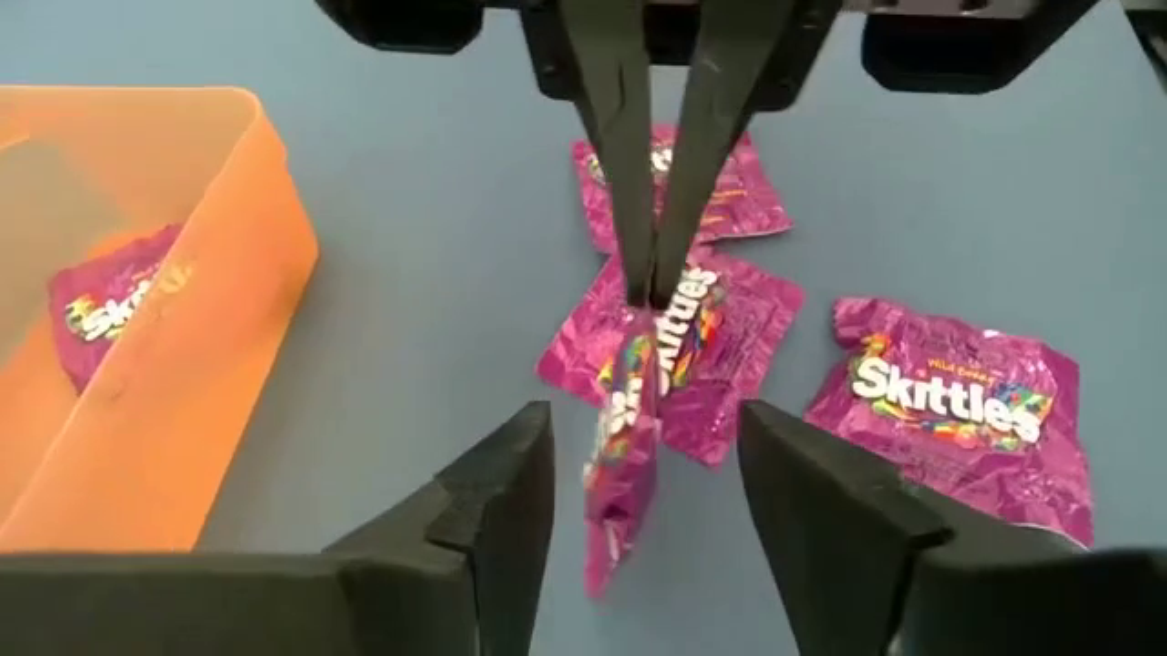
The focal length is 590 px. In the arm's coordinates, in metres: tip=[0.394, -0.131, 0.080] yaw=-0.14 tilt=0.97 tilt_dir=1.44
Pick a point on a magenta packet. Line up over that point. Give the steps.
Magenta packet: pixel (950, 394)
Where the gripper would land: (626, 556)
Error right in the picture ≈ 0.107 m
Error up in the picture ≈ 0.046 m
Picture right, in the arm's axes = (cos(yaw), sin(yaw)) = (cos(-0.14), sin(-0.14)) = (0.990, -0.140)
Picture up, in the arm's axes = (-sin(yaw), cos(yaw)) = (0.140, 0.990)
Move = error right × picture right + error up × picture up = 0.107 × (0.990, -0.140) + 0.046 × (0.140, 0.990) = (0.112, 0.031) m
Target = tip + move = (0.394, -0.131) + (0.112, 0.031) = (0.506, -0.100) m
Length of the move = √(0.112² + 0.031²) = 0.116 m
Lined up before the move (within 0.02 m)? 0.116 ≥ 0.02, so no
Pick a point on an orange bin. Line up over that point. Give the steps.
Orange bin: pixel (128, 161)
Where the gripper would land: (626, 556)
Error right in the picture ≈ -0.192 m
Error up in the picture ≈ 0.141 m
Picture right, in the arm's axes = (cos(yaw), sin(yaw)) = (cos(-0.14), sin(-0.14)) = (0.990, -0.140)
Picture up, in the arm's axes = (-sin(yaw), cos(yaw)) = (0.140, 0.990)
Move = error right × picture right + error up × picture up = -0.192 × (0.990, -0.140) + 0.141 × (0.140, 0.990) = (-0.170, 0.166) m
Target = tip + move = (0.394, -0.131) + (-0.170, 0.166) = (0.224, 0.035) m
Length of the move = √((-0.170)² + 0.166²) = 0.238 m
Lined up before the move (within 0.02 m)? 0.238 ≥ 0.02, so no
